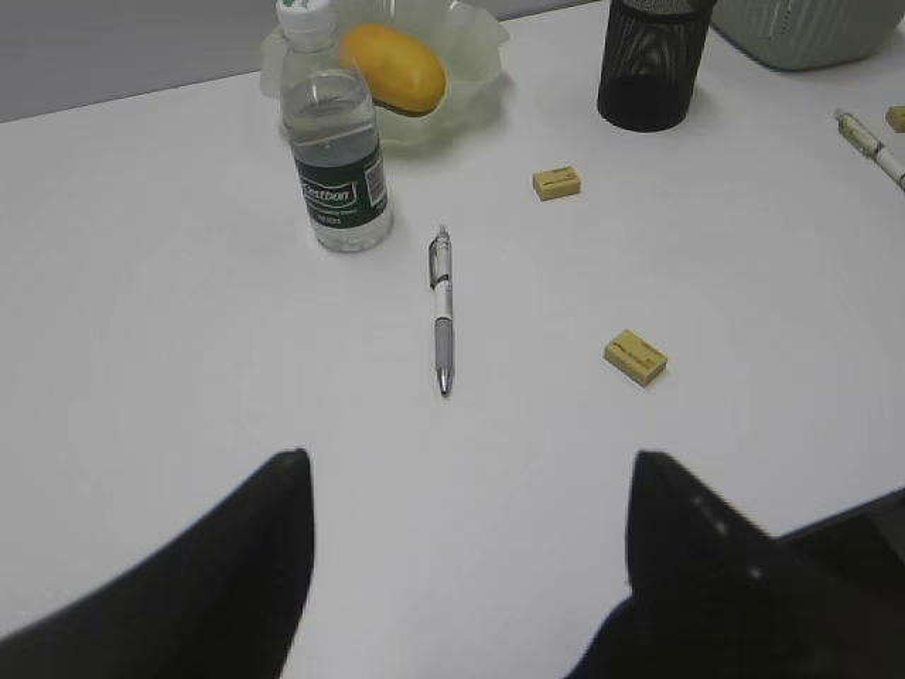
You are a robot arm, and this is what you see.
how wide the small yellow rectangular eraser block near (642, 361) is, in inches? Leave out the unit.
0.9
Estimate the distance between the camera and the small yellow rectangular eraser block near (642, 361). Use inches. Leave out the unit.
16.6
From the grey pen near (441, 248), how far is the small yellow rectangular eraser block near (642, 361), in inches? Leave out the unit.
6.4
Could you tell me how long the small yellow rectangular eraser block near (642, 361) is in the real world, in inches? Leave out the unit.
1.3
